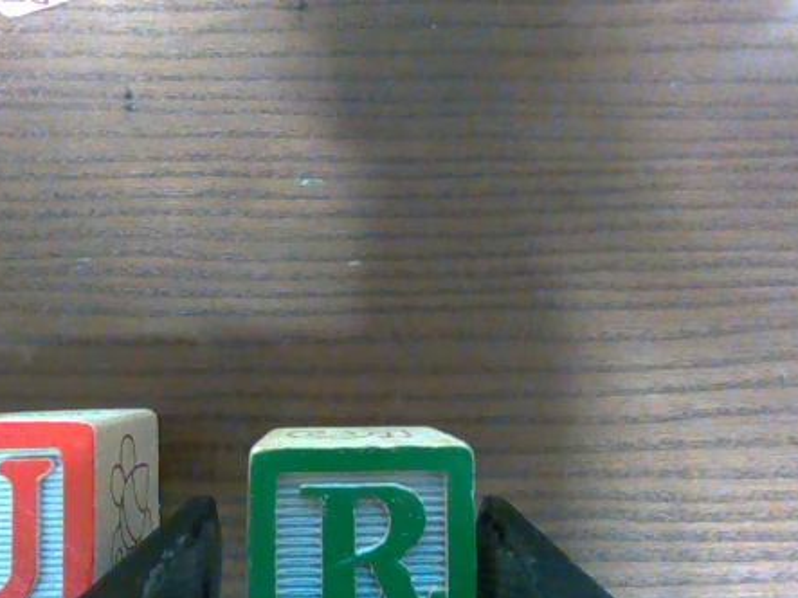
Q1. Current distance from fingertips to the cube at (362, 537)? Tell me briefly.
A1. Measured from the fingertips, the cube at (362, 537) is 2.0 cm away.

